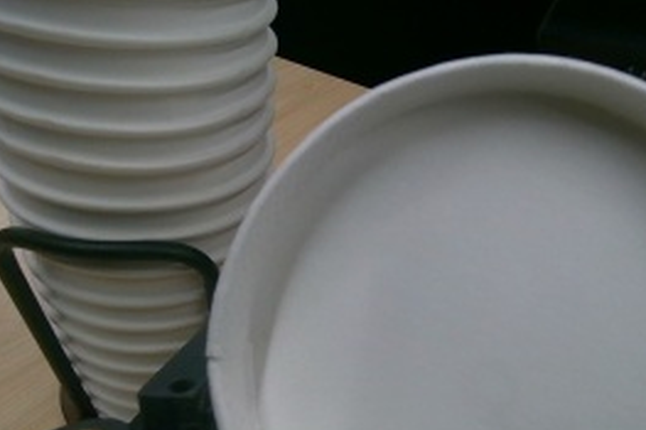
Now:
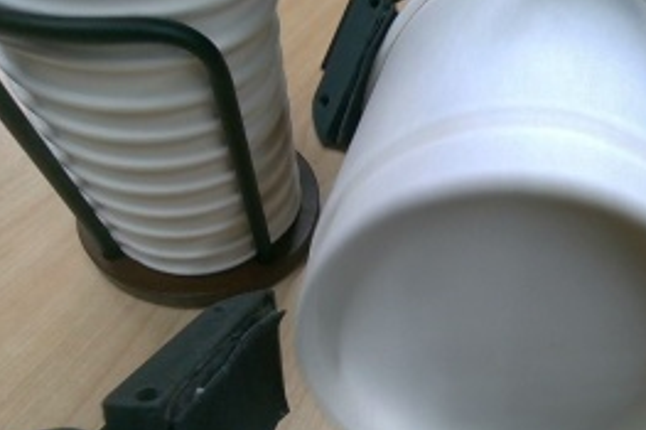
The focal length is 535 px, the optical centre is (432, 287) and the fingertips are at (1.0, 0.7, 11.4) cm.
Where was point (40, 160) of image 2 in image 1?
[41, 340]
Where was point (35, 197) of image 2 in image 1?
[24, 361]
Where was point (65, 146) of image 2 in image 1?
[66, 328]
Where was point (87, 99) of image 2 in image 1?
[94, 296]
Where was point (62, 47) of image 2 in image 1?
[86, 261]
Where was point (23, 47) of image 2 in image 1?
[52, 258]
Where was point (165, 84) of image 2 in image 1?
[164, 288]
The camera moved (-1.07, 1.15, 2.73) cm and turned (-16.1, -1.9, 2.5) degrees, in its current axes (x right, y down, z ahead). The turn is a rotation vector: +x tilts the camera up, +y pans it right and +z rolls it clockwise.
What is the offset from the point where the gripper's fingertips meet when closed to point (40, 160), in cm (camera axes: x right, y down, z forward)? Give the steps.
In image 1: (41, 340)
Lens distortion: small
With the camera's turn undone = (41, 340) rotated by (16.1, 1.9, -2.5) degrees = (64, 206)
Disparity in y = 206 − 160 = 46 px
Pixels from centre = 206 − 287 = -81 px
Depth = (focal length × move down − pixels from centre × move ahead) ÷ disparity = (535 × 1.15 − (-81) × 2.73) ÷ 46 = (615.25 − (-221.13)) ÷ 46 = 836.38 ÷ 46 = 18.2 cm
Right of the camera ≈ -13.5 cm
Down from the camera ≈ -4.4 cm
From the fingertips = (right, down, depth) − fingertips = (-13.5, -4.4, 18.2) − (1.0, 0.7, 11.4) = (-14.5, -5.1, 6.8) cm
Between the fingers? no
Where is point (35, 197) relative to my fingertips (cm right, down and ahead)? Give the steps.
In image 1: (24, 361)
Lens distortion: small
With the camera's turn undone = (24, 361) rotated by (16.1, 1.9, -2.5) degrees = (53, 227)
Disparity in y = 227 − 197 = 30 px
Pixels from centre = 227 − 287 = -60 px
Depth = (focal length × move down − pixels from centre × move ahead) ÷ disparity = (535 × 1.15 − (-60) × 2.73) ÷ 30 = (615.25 − (-163.8)) ÷ 30 = 779.05 ÷ 30 = 26.0 cm
Right of the camera ≈ -19.5 cm
Down from the camera ≈ -4.4 cm
From the fingertips = (right, down, depth) − fingertips = (-19.5, -4.4, 26.0) − (1.0, 0.7, 11.4) = (-20.5, -5.1, 14.6) cm
Between the fingers? no
